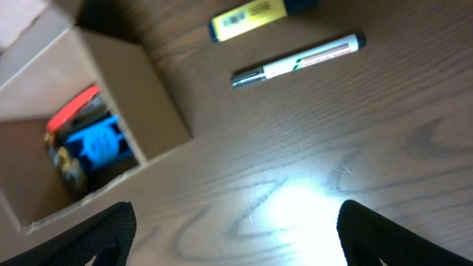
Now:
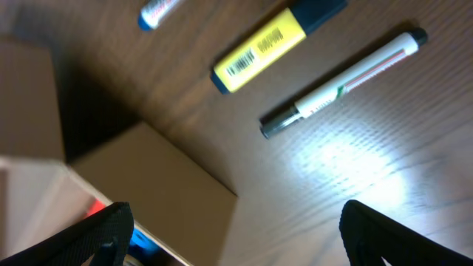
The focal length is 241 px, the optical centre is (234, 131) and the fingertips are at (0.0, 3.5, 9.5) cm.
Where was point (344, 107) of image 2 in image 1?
[299, 82]
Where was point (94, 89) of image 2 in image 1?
[114, 8]
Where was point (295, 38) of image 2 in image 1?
[279, 13]
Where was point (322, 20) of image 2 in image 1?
[300, 5]
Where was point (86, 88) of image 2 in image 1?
[109, 5]
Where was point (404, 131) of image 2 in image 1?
[337, 116]
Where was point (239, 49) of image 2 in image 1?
[235, 9]
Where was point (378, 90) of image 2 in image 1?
[326, 76]
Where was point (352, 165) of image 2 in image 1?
[292, 136]
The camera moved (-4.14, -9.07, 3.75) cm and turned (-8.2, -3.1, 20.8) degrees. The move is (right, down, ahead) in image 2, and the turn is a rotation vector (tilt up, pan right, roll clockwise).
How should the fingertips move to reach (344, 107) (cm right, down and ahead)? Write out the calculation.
In image 1: (299, 82)
Lens distortion: small
Corrected for the turn = (299, 82) rotated by (8.2, 3.1, -20.8) degrees = (287, 20)
Parallax in y = 20 − 107 = -87 px
Pixels from centre = 20 − 131 = -111 px
Depth = (focal length × move down − pixels from centre × move ahead) / parallax = (241 × (-9.07) − (-111) × 3.75) / (-87) = (-2185.87 − (-416.25)) / (-87) = -1769.62 / (-87) = 20.3 cm
Right of the camera = (x − centre x) × depth / focal length = (344 − 234) × 20.3 / 241 = 9.3 cm
Down from the camera = (y − centre y) × depth / focal length = (107 − 131) × 20.3 / 241 = -2.0 cm
From the fingertips = (right, down, depth) − fingertips = (9.3, -2.0, 20.3) − (0.0, 3.5, 9.5) = (9.3, -5.5, 10.8) cm
Would closing now pinch that exact spot? no
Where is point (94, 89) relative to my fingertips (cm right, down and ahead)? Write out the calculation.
In image 1: (114, 8)
Lens distortion: small
Corrected for the turn = (114, 8) rotated by (8.2, 3.1, -20.8) degrees = (79, 19)
Parallax in y = 19 − 89 = -70 px
Pixels from centre = 19 − 131 = -112 px
Depth = (focal length × move down − pixels from centre × move ahead) / parallax = (241 × (-9.07) − (-112) × 3.75) / (-70) = (-2185.87 − (-420)) / (-70) = -1765.87 / (-70) = 25.2 cm
Right of the camera ≈ -14.8 cm
Down from the camera ≈ -4.5 cm
From the fingertips = (right, down, depth) − fingertips = (-14.8, -4.5, 25.2) − (0.0, 3.5, 9.5) = (-14.8, -8.0, 15.7) cm
Would closing now pinch that exact spot? no
